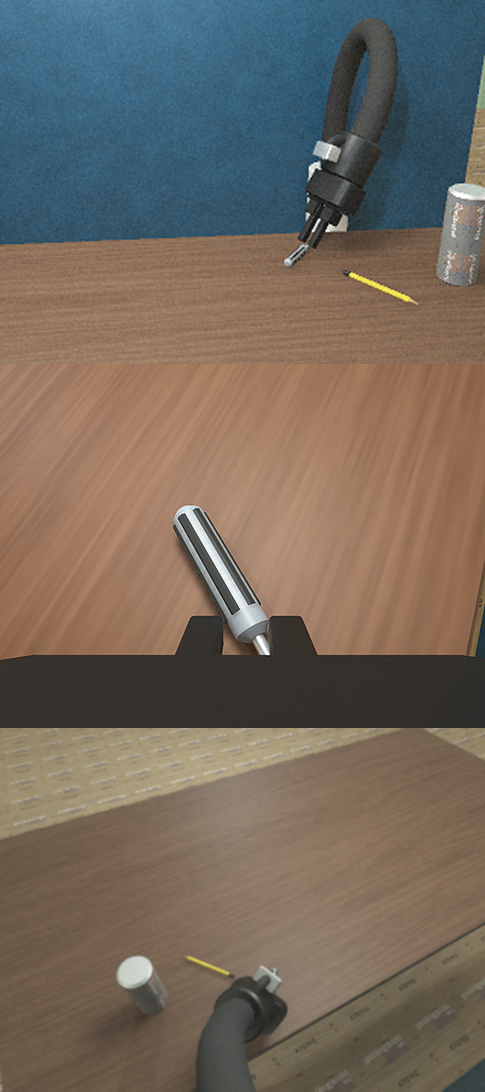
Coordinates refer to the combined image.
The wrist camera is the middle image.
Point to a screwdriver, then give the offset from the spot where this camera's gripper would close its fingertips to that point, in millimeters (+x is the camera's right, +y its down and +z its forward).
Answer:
[221,577], offset (-9, -17, 11)

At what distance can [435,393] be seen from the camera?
18.6cm

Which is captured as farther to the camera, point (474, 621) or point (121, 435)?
point (121, 435)

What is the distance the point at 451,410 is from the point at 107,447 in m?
0.165

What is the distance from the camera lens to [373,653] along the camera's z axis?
0.447ft

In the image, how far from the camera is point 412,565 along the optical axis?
5.89 inches

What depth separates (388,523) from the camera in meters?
0.158

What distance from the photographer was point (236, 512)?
0.164 metres

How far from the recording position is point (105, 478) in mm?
176

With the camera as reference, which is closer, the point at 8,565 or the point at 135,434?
the point at 8,565

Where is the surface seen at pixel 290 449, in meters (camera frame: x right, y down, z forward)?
(0.022, -0.045, 0.177)

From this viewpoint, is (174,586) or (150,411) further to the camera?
(150,411)

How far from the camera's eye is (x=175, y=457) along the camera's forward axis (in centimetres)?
17.9

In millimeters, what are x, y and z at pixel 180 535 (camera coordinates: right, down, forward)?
(-24, -4, 150)

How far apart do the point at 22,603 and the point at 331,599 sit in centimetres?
12.2

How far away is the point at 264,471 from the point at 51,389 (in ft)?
0.412

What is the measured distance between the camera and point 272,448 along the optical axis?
17.8 cm

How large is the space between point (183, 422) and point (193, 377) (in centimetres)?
3.1
